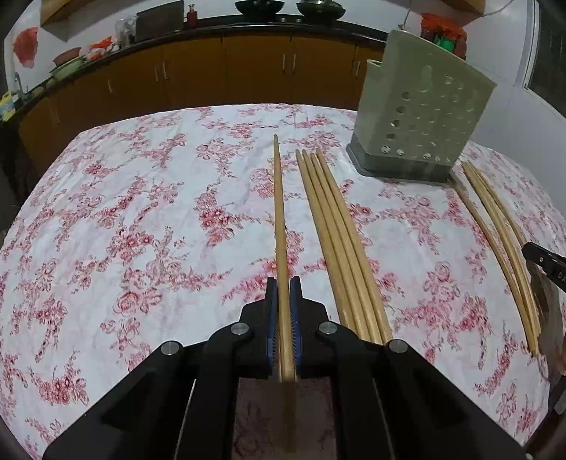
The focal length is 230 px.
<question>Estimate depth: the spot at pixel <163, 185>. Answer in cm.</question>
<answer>About 18.3 cm.</answer>
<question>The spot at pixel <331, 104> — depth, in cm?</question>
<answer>About 125.9 cm.</answer>
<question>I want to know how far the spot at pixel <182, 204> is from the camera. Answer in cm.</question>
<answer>About 17.0 cm.</answer>
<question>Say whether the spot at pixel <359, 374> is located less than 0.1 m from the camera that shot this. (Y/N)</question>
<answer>Y.</answer>
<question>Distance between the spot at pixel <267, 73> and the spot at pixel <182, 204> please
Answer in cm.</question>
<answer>About 126.9 cm.</answer>
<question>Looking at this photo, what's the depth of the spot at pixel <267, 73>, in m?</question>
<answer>About 1.085 m.</answer>
